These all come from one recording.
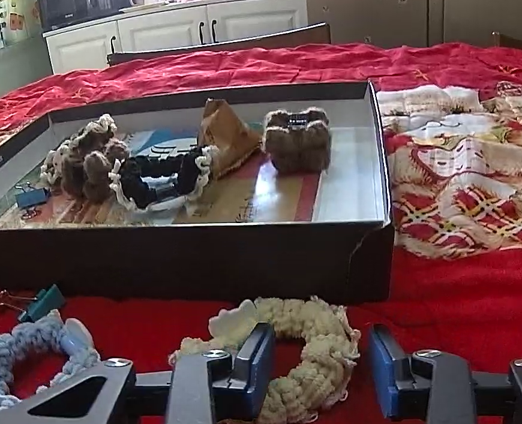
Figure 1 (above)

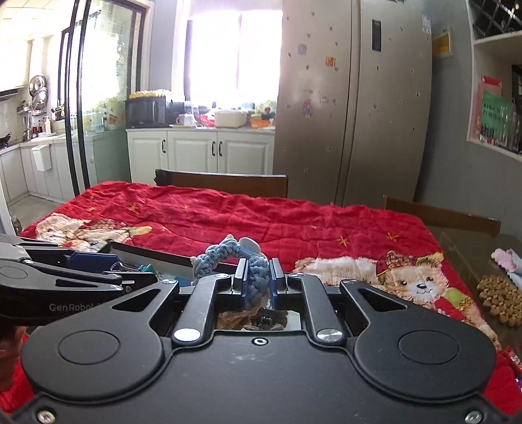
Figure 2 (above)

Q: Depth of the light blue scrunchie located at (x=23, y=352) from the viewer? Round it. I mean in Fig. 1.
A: 7in.
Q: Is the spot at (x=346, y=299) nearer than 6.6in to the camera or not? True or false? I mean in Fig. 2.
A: True.
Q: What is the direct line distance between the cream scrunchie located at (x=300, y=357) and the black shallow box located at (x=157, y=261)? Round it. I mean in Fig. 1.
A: 3in.
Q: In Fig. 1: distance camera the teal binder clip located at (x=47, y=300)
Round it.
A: 8in.
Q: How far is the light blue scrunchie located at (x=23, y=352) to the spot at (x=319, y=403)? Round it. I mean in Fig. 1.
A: 5in.
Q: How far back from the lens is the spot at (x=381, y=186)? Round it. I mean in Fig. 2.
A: 52in.
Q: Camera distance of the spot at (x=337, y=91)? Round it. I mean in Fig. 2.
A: 47in.
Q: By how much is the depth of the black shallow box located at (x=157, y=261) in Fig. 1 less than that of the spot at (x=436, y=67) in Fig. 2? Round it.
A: 32in.
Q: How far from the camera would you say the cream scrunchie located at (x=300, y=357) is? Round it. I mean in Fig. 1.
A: 6in.
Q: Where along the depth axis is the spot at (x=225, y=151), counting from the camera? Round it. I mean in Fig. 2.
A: 72in.
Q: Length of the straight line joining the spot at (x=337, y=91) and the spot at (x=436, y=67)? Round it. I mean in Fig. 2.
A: 29in.
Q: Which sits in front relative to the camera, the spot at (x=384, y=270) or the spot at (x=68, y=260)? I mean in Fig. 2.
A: The spot at (x=68, y=260).
